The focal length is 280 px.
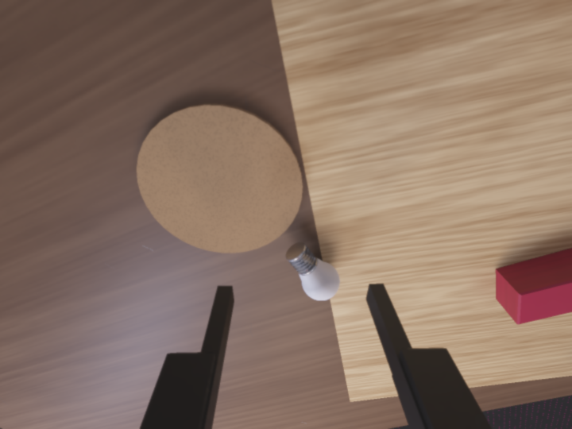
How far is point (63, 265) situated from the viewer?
0.579ft

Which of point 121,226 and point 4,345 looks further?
point 4,345

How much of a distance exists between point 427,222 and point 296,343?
140mm

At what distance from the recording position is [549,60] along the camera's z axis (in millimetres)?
118

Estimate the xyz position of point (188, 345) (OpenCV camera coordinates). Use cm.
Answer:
(-7.9, 10.7, 22.5)

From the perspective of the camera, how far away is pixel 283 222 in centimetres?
15.6

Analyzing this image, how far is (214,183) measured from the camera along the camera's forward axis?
142 millimetres

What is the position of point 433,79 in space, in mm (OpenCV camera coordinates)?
(65, -59, 121)

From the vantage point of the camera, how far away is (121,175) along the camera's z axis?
0.144 m

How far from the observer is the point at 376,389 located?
0.267 meters

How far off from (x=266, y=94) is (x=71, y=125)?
9.3cm

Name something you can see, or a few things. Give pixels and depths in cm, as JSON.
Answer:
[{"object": "bulb", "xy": [314, 272], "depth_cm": 15.8}, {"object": "block", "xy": [536, 287], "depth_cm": 16.3}, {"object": "coaster", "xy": [219, 178], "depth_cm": 14.1}]

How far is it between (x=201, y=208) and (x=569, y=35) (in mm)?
181

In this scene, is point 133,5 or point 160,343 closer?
point 133,5

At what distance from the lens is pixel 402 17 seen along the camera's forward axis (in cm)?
10.9

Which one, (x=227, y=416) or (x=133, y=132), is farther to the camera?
(x=227, y=416)

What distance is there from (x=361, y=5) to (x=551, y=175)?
134 millimetres

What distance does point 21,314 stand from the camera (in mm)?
201
